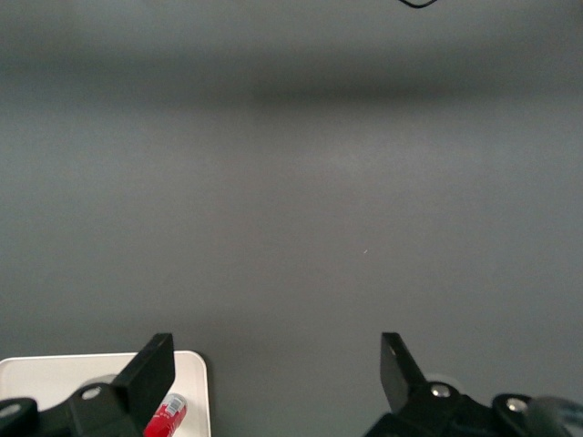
Tell me the distance from the viewpoint to the tray seen at 101,369.
A. 292.2 cm
B. 133.5 cm
C. 639.4 cm
D. 61.0 cm
Answer: D.
What distance is the point at 231,172 from the camera at?
A. 60.0 cm
B. 96.6 cm
Answer: A.
Need depth of the point at 484,145 from the camera.
A. 422.2 cm
B. 220.0 cm
C. 59.8 cm
D. 114.7 cm
Answer: C.
How much is the distance from the tray seen at 101,369 to the point at 484,145?
A. 163.0 cm
B. 77.0 cm
C. 730.1 cm
D. 345.0 cm
Answer: B.
